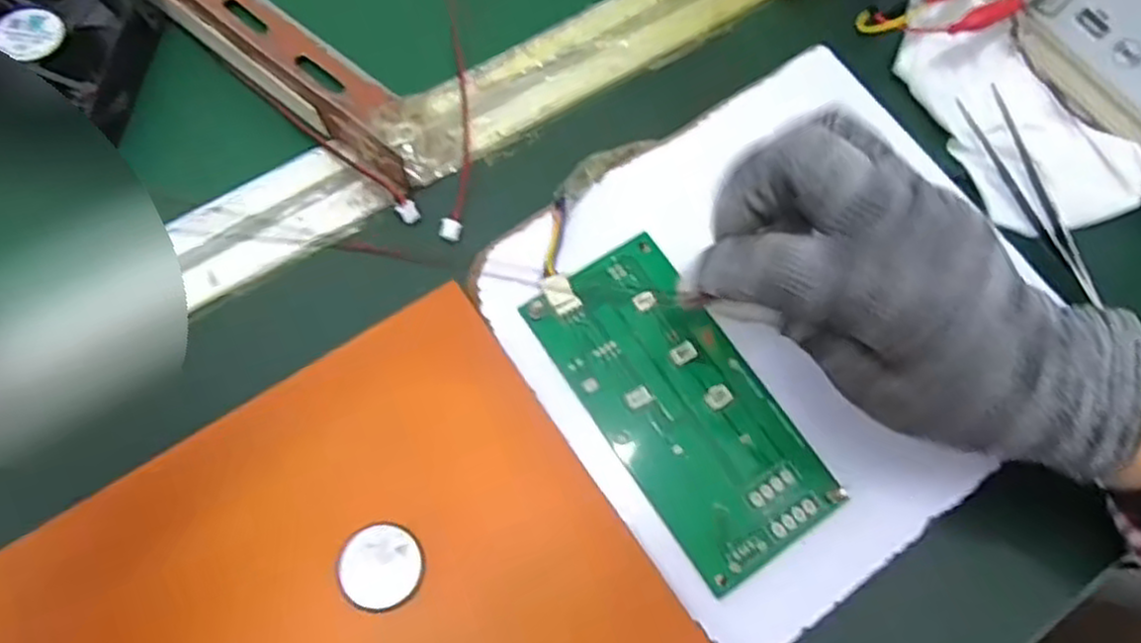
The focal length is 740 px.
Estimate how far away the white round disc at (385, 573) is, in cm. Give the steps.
Endpoints: (379, 523), (379, 613)
True size ≈ 3.2 cm
Size in pixels = 613 - 523 = 90 px
Depth = focal length × true size / size in pixels = 740 × 3.2 / 90 = 26.3 cm
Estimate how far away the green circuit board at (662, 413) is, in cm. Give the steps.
Endpoints: (585, 269), (785, 550)
True size ≈ 13.5 cm
Size in pixels = √((785 - 585)² + (550 - 269)²) = 345 px
Depth = focal length × true size / size in pixels = 740 × 13.5 / 345 = 29.0 cm
